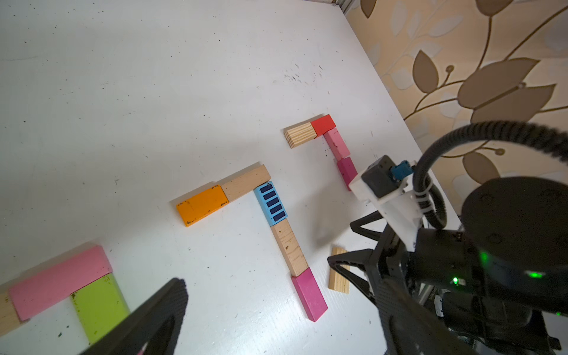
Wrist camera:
What's the depth of the point at column 98, row 78 in this frame in cm? Number only.
25.6
What's the depth of the point at column 245, row 309 in this frame in cm? Number only.
24.9
What's the depth of the point at column 314, row 245 in this frame in cm? Number only.
32.0
